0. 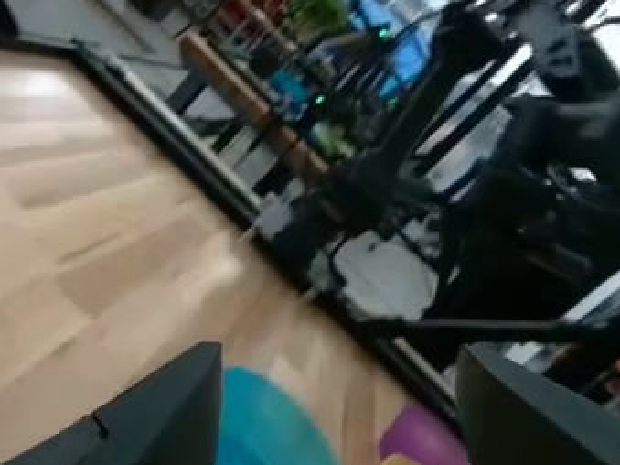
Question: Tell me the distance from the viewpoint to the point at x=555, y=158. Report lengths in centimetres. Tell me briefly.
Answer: About 50.2cm.

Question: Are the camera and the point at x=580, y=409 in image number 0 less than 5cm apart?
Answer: No

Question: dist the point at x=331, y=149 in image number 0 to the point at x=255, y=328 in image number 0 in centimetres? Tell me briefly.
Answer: Looks like 134.3cm.

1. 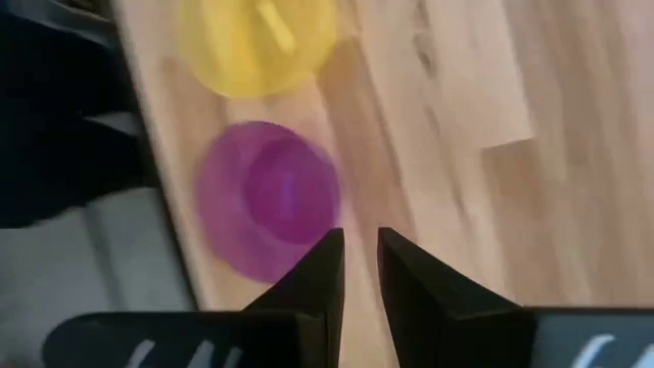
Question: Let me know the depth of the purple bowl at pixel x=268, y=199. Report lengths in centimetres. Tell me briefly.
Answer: Around 28.5cm.

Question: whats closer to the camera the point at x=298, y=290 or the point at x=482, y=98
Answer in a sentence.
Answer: The point at x=298, y=290 sits closer.

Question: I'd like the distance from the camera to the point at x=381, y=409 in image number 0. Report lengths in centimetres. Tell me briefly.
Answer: 65.8cm.

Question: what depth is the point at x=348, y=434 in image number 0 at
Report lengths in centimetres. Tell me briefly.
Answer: Approximately 54.4cm.

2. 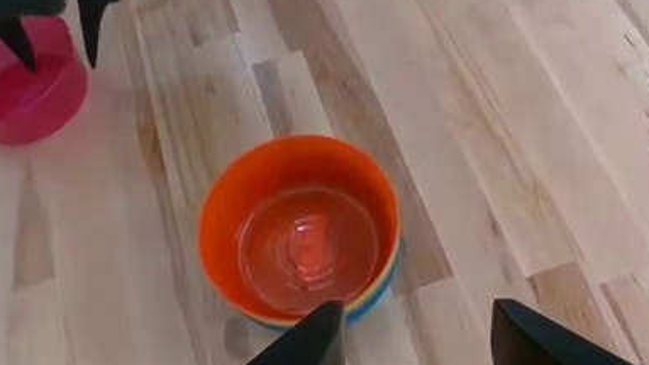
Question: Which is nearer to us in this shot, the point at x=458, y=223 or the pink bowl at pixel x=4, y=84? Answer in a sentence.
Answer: The point at x=458, y=223 is nearer.

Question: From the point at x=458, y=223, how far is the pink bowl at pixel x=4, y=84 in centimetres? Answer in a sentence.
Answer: The distance is about 40.8cm.

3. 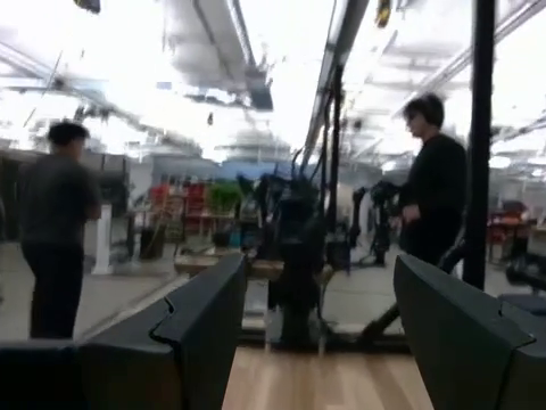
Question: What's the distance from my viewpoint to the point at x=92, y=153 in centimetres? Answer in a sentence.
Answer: The depth is 542.0cm.

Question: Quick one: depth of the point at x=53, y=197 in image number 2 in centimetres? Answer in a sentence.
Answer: That's 44.7cm.

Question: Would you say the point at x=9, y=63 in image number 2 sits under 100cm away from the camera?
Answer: Yes

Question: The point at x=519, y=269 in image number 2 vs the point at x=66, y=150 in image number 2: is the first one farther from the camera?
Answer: No

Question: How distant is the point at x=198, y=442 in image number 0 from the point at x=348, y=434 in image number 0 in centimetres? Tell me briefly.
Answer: Around 48.7cm.

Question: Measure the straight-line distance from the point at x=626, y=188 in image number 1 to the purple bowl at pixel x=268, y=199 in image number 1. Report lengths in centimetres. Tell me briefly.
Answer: 24.7cm

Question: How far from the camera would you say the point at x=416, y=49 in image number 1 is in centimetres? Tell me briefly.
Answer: Close to 22.6cm.

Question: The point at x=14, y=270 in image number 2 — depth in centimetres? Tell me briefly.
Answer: Somewhere near 42.0cm.

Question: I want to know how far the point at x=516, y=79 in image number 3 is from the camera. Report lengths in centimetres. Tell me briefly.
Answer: Roughly 396.4cm.

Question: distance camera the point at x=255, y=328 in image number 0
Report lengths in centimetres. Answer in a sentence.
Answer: The point at x=255, y=328 in image number 0 sits about 56.8cm away.

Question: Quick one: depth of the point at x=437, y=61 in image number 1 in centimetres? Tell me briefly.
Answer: 22.2cm, roughly.

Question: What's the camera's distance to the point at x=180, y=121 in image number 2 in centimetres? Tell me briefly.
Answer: Estimated at 46.5cm.

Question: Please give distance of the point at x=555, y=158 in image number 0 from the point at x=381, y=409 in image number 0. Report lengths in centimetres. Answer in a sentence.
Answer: That's roughly 32.8cm.

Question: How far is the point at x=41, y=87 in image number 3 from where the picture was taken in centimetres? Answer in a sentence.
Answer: I'd estimate 492.2cm.

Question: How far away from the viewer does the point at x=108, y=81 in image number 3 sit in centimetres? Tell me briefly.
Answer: Estimated at 501.8cm.

